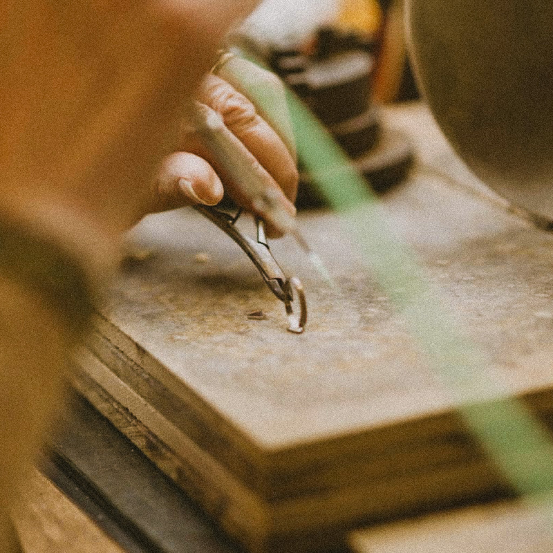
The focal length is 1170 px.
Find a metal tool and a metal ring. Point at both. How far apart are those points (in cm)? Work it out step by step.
Metal tool: at (263, 265), depth ≈ 41.5 cm
Metal ring: at (303, 315), depth ≈ 39.5 cm
Gap in the image plane ≈ 2.2 cm
Depth gap = 41.5 − 39.5 = 2.0 cm
Straight-line distance = √(gap in the image plane² + depth gap²) = √(2.2² + 2.0²) = 3.0 cm
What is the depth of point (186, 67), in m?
0.280
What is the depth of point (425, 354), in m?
0.379
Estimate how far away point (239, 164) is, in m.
0.409
